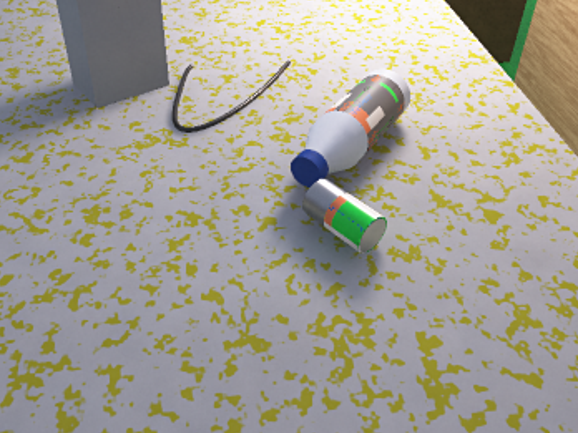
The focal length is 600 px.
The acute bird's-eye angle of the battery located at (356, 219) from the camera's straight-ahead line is 44°.
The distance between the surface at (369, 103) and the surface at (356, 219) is 0.14m.
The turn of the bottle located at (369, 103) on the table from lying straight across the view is 58°.
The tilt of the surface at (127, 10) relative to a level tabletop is 90°.
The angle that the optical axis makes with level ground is 42°.
